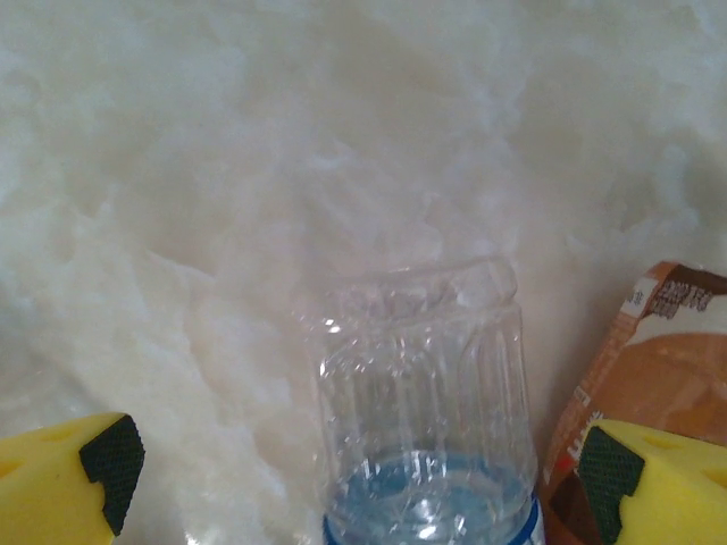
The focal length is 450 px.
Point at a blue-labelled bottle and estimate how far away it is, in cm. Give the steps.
Location: (420, 363)
Endpoints: (322, 411), (527, 399)
Size in the image = √((527 − 322)² + (411 − 399)²) = 205 px
Actual size ≈ 7.9 cm
Depth = focal length × actual size / size in the image = 450 × 7.9 / 205 = 17.3 cm
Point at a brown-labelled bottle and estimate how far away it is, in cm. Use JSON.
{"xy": [670, 363], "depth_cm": 12.8}
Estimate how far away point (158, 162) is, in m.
0.15
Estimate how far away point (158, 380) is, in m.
0.15
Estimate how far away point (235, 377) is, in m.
0.16
